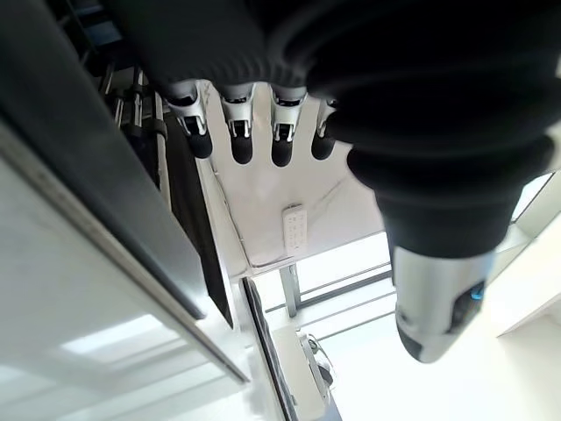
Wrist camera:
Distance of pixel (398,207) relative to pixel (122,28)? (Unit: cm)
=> Roughly 7.4 cm in a straight line.
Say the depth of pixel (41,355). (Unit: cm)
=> About 6.1 cm.
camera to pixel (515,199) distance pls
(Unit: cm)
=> I'd say 5.7 cm.
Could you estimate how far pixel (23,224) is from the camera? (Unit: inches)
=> Maybe 1.6 in.
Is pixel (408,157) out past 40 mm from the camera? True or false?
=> True.
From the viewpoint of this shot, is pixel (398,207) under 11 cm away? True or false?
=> True.
